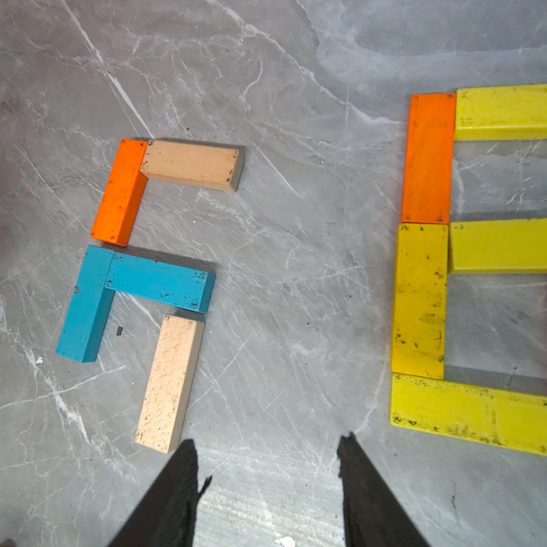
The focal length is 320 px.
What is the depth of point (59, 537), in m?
0.248
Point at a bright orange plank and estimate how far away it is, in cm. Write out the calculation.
Location: (121, 191)
Edge pixels: (108, 242), (140, 140)
Size in the image = √((140 - 108)² + (242 - 140)²) = 107 px
Physical size ≈ 8.9 cm
Distance from the camera = focal length × physical size / size in the image = 320 × 8.9 / 107 = 26.6 cm
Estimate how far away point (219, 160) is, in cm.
25.7
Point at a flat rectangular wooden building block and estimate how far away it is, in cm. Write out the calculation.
Location: (541, 245)
Edge pixels: (540, 218), (542, 273)
Size in the image = √((542 - 540)² + (273 - 218)²) = 55 px
Physical size ≈ 3.1 cm
Distance from the camera = focal length × physical size / size in the image = 320 × 3.1 / 55 = 18.0 cm
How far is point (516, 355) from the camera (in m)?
0.193
